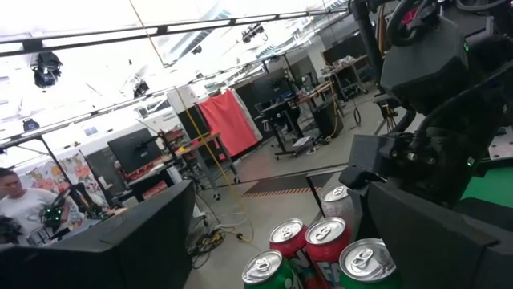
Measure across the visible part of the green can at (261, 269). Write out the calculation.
True span: about 6.0 cm
Edges: (244, 269), (292, 269)
Span in the image = 292 - 244 = 48 px
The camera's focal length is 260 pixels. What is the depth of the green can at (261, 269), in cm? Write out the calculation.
Distance from the camera = focal length * true span / span in the image = 260 * 6.0 / 48 = 32.5 cm
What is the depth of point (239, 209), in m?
3.368
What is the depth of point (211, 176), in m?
4.469
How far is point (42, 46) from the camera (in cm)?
213.7
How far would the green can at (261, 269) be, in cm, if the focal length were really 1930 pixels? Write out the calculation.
Distance from the camera = focal length * true span / span in the image = 1930 * 6.0 / 48 = 241.2 cm
